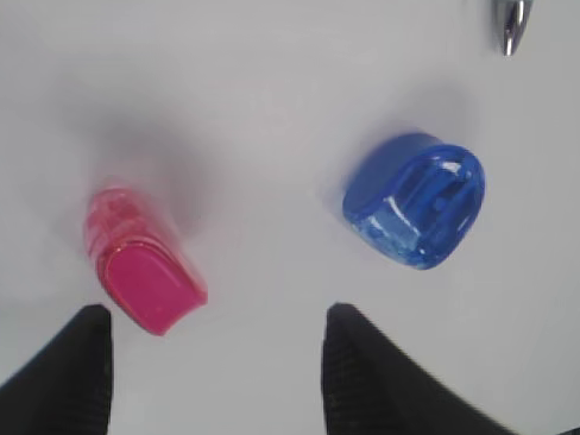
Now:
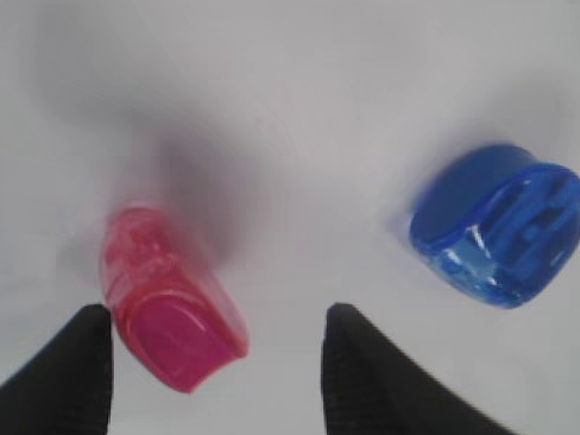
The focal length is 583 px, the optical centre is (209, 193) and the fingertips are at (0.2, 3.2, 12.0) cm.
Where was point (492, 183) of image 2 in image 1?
[404, 161]
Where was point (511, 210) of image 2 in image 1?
[421, 184]
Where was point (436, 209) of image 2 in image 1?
[362, 186]
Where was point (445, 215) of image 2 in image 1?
[368, 190]
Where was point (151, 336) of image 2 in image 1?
[126, 282]
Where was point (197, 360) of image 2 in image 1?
[167, 306]
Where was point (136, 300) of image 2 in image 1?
[111, 251]
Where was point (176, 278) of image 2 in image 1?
[146, 234]
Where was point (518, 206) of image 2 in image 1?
[427, 180]
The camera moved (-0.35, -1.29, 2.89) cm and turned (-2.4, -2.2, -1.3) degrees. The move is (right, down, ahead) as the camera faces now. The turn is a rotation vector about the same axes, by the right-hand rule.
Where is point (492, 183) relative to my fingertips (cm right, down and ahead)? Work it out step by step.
Match in image 1: (404, 161)
Lens distortion: small
With the camera's turn undone = (404, 161) rotated by (2.4, 2.2, 1.3) degrees = (431, 141)
Disparity in x = 431 - 492 = -61 px
Pixels from centre = 431 - 209 = 222 px
Depth = (focal length * move right - pixels from centre * move ahead) / disparity = (583 * (-0.35) - 222 * 2.89) / (-61) = (-204.05 - 641.58) / (-61) = -845.63 / (-61) = 13.9 cm
Right of the camera = (x - centre x) * depth / focal length = (492 - 209) * 13.9 / 583 = 6.7 cm
Down from the camera = (y - centre y) * depth / focal length = (183 - 193) * 13.9 / 583 = -0.2 cm
Offset = (right, down, depth) - fingertips = (6.7, -0.2, 13.9) - (0.2, 3.2, 12.0) = (6.5, -3.4, 1.9) cm
Between the fingers? no
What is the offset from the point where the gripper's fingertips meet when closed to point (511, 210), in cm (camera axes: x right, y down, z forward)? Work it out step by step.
Match in image 1: (421, 184)
Lens distortion: small
With the camera's turn undone = (421, 184) rotated by (2.4, 2.2, 1.3) degrees = (447, 164)
Disparity in x = 447 - 511 = -64 px
Pixels from centre = 447 - 209 = 238 px
Depth = (focal length * move right - pixels from centre * move ahead) / disparity = (583 * (-0.35) - 238 * 2.89) / (-64) = (-204.05 - 687.82) / (-64) = -891.87 / (-64) = 13.9 cm
Right of the camera = (x - centre x) * depth / focal length = (511 - 209) * 13.9 / 583 = 7.2 cm
Down from the camera = (y - centre y) * depth / focal length = (210 - 193) * 13.9 / 583 = 0.4 cm
Offset = (right, down, depth) - fingertips = (7.2, 0.4, 13.9) - (0.2, 3.2, 12.0) = (7.0, -2.8, 1.9) cm
Between the fingers? no
